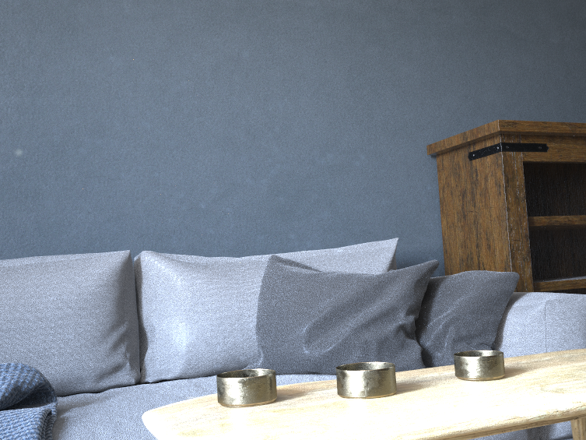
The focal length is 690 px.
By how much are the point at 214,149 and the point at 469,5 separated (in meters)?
1.30

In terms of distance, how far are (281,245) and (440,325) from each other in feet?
2.60

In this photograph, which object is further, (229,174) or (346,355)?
(229,174)

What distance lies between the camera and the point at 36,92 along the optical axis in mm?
2230

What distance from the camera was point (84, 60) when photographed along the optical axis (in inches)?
90.2

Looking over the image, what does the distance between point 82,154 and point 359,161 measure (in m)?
1.00

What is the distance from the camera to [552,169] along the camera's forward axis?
9.51ft

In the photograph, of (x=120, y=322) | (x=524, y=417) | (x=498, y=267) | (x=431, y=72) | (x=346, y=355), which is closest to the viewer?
(x=524, y=417)

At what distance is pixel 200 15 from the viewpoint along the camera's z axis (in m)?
2.45

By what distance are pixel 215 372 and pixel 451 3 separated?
1818 millimetres

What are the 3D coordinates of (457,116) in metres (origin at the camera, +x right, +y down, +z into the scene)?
(0.67, -0.42, 2.80)

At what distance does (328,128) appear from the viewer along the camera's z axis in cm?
259

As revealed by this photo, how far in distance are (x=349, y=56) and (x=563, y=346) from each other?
1382 millimetres

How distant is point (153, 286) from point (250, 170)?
0.63 m

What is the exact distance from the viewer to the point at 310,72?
8.47 ft

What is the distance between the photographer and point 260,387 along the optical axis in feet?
2.61

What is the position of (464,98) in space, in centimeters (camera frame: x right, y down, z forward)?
(71, -50, 282)

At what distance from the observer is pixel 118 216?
7.49 feet

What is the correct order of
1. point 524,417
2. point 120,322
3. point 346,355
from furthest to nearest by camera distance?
point 120,322
point 346,355
point 524,417

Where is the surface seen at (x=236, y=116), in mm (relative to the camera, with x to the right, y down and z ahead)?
(-201, -367, 2461)

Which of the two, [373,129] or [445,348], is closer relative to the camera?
[445,348]

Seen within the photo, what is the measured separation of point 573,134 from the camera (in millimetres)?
2429
